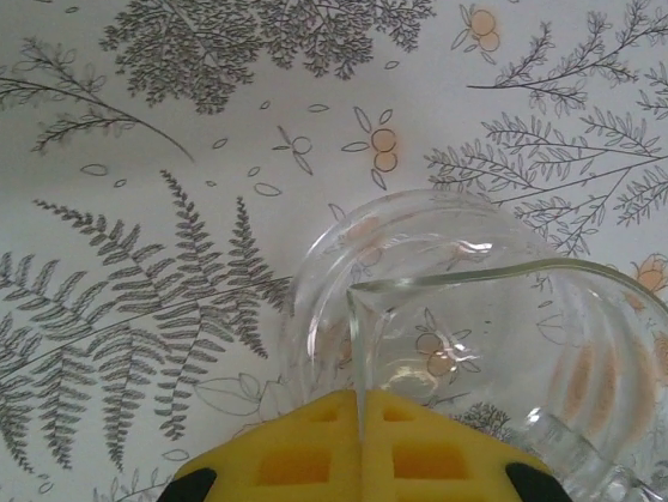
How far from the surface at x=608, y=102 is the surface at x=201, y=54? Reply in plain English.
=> roughly 0.166 m
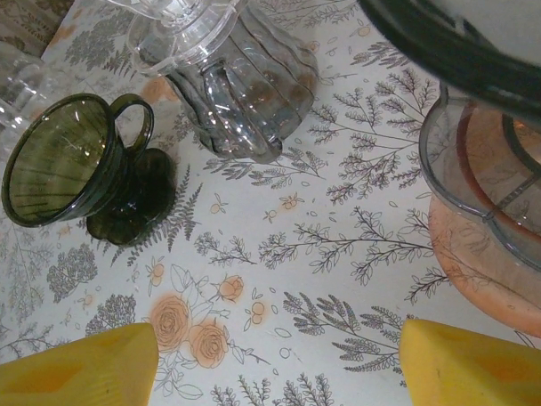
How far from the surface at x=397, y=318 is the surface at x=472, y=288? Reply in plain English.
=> roughly 0.039 m
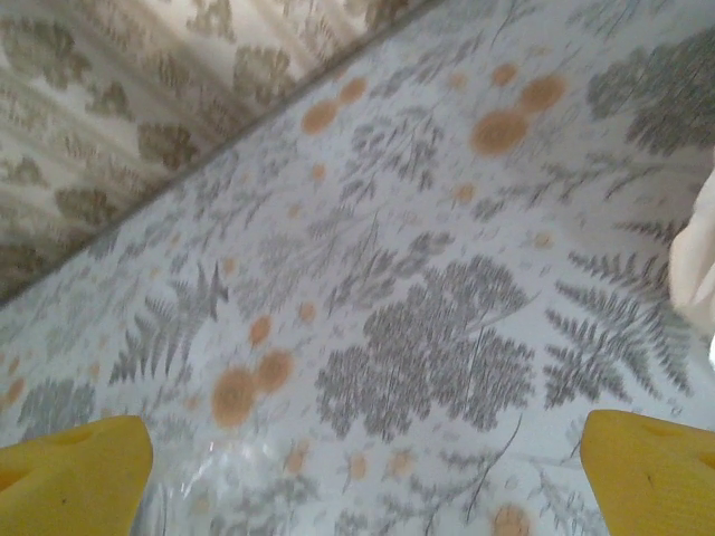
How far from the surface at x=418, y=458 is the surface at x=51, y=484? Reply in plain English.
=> roughly 0.220 m
